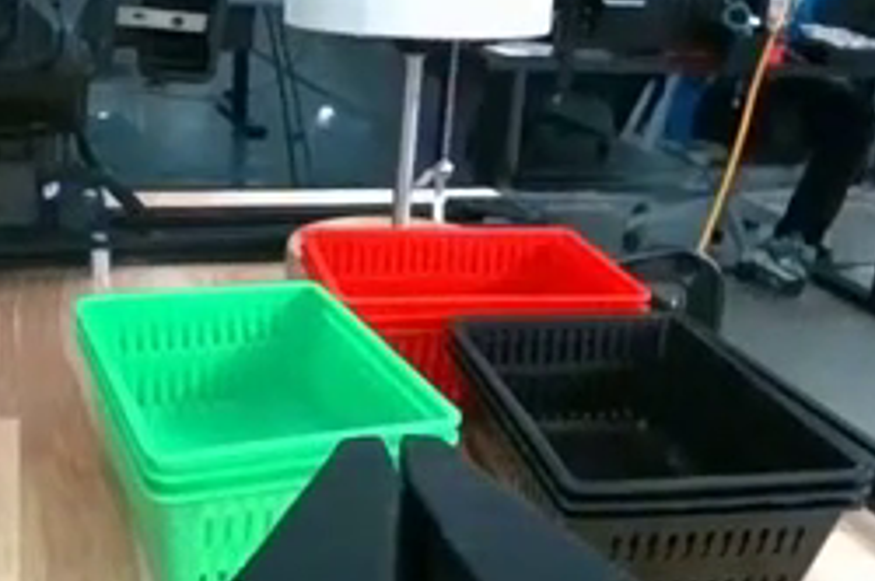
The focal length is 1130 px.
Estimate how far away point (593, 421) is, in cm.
53.8
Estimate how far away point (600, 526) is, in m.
0.395
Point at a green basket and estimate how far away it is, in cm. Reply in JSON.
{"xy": [246, 376], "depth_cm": 51.5}
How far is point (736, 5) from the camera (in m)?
2.528
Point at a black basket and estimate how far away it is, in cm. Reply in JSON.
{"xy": [698, 498], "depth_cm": 40.7}
